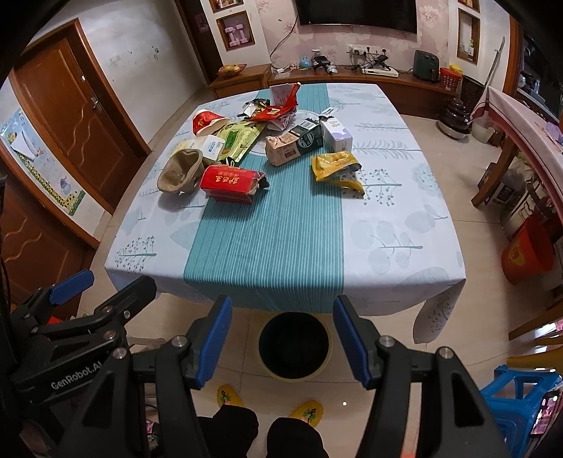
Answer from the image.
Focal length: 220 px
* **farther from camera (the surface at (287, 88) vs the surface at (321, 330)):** The surface at (321, 330).
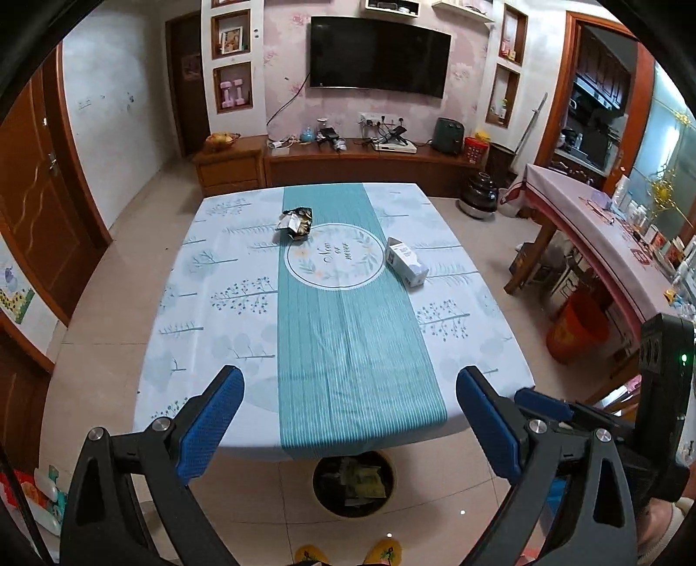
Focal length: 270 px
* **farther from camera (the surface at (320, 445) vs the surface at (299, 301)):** The surface at (299, 301).
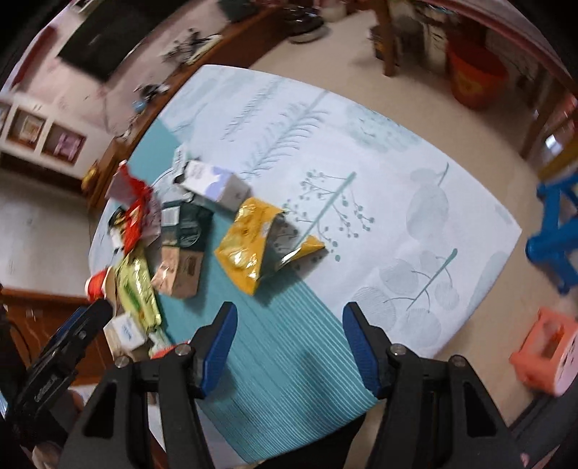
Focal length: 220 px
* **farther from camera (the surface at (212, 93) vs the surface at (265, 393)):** The surface at (212, 93).
